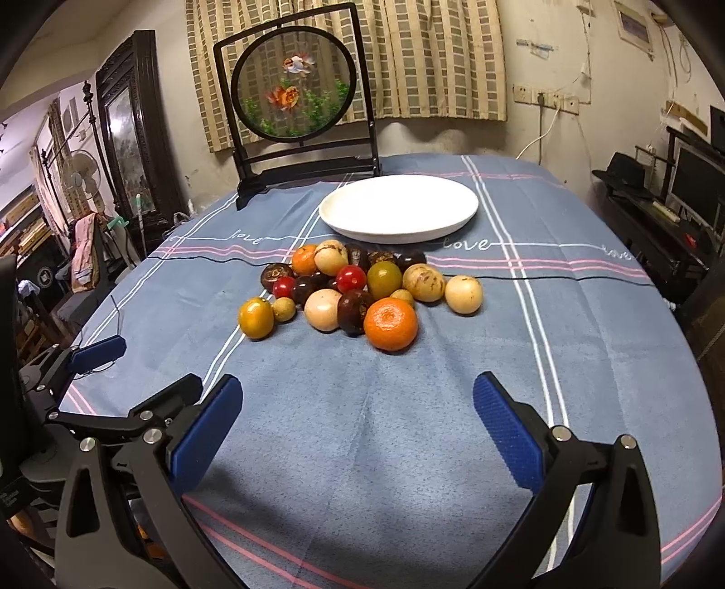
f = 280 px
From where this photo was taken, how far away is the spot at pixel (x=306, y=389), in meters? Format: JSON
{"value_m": 0.218}
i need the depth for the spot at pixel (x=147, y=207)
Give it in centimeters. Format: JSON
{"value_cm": 133.0}
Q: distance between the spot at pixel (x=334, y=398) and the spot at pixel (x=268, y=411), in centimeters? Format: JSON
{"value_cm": 5.5}
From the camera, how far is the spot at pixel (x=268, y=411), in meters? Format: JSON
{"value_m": 0.204}
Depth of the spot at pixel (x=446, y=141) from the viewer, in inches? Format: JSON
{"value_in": 41.7}
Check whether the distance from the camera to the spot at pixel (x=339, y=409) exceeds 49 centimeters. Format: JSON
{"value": false}
